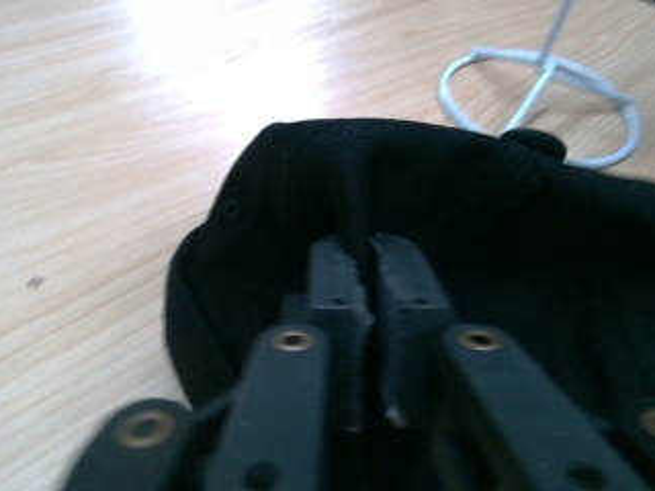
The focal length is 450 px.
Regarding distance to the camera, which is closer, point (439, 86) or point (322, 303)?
point (322, 303)

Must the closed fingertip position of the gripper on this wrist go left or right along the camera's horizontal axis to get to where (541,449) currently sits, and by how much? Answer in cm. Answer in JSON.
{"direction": "right", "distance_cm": 1.8}

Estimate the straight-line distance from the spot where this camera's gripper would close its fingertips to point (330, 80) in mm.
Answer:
239

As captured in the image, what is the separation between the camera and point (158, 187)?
23.8cm

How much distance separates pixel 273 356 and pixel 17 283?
0.182 metres

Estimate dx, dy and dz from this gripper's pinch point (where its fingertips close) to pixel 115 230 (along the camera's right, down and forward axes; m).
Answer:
(-0.112, -0.015, 0.104)

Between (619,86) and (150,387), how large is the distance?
15.03 inches

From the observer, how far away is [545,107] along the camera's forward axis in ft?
1.036

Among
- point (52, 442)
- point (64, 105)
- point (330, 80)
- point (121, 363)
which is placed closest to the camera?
point (52, 442)

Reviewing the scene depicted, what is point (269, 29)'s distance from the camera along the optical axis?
1.173ft

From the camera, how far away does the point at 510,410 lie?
0.184 feet

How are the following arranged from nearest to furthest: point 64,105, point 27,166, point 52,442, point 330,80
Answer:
point 52,442 < point 27,166 < point 64,105 < point 330,80

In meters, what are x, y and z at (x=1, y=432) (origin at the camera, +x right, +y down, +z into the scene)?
(-0.118, 0.067, 0.155)

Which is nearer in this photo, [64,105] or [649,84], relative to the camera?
[64,105]

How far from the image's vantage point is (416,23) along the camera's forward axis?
38.4 centimetres

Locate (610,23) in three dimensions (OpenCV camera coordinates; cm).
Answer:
(26.1, -20.5, 41.3)

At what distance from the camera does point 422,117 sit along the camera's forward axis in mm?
297

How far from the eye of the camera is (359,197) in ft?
0.355

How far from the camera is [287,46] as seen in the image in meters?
0.343

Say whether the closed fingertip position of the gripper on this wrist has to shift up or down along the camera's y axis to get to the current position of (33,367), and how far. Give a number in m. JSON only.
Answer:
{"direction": "down", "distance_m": 0.041}

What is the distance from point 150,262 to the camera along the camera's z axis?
0.207 metres

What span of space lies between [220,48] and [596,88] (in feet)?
0.935

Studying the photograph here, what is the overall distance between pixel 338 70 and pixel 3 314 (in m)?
0.257

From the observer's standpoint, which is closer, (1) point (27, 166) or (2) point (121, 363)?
(2) point (121, 363)

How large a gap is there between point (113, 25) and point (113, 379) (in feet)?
0.975

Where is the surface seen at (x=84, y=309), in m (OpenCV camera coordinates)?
(-0.105, 0.028, 0.188)

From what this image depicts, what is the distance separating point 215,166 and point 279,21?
0.605ft
